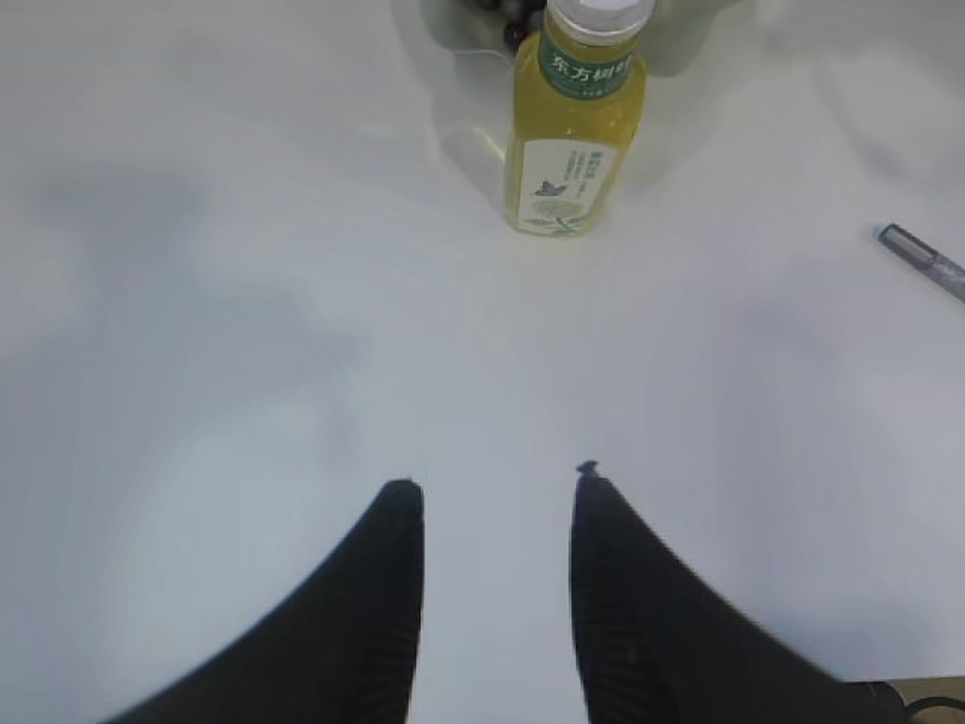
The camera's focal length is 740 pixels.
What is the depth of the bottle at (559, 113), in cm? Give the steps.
Physical size ≈ 5.8 cm
Edges: (512, 108), (638, 122)
Size in pixels = sqrt((638 - 512)^2 + (122 - 108)^2) = 127 px
Distance = focal length * physical size / size in pixels = 740 * 5.8 / 127 = 33.8 cm
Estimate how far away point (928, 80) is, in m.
0.491
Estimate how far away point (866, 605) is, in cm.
41.9
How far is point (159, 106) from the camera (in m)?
0.480
